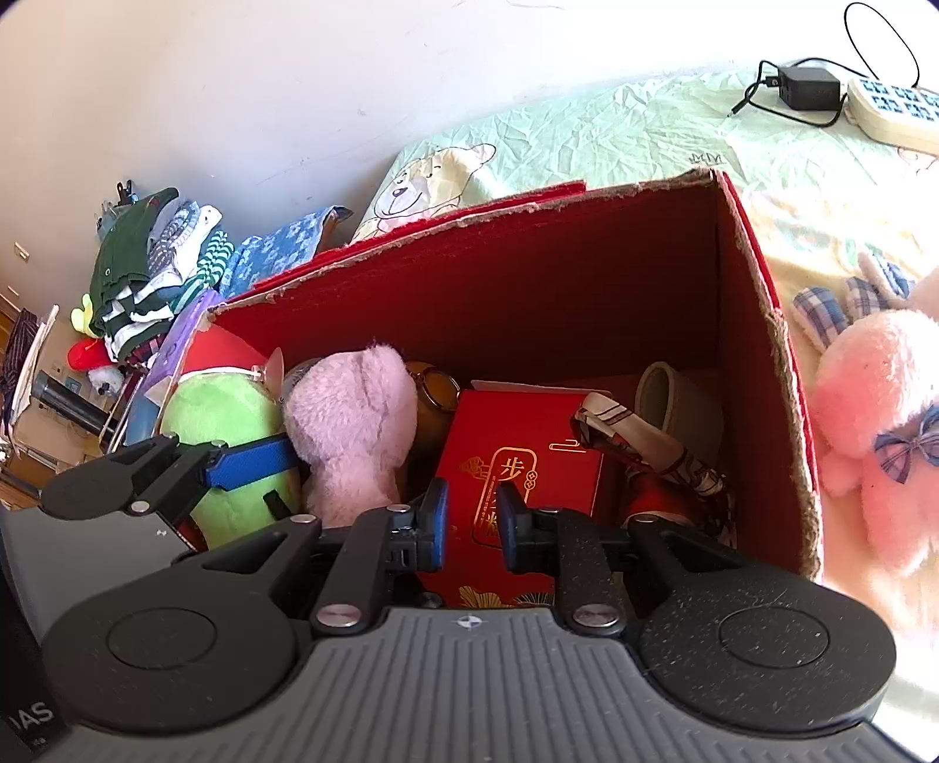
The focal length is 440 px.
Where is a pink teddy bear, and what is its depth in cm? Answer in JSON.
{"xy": [353, 423], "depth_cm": 17.7}
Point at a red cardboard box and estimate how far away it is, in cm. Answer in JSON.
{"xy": [757, 364], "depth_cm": 11.0}
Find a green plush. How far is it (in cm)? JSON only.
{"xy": [223, 423], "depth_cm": 18.4}
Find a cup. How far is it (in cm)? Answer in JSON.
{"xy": [675, 399], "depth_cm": 17.7}
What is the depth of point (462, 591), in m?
0.177
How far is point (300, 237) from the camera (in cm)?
58.3
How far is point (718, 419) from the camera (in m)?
0.188
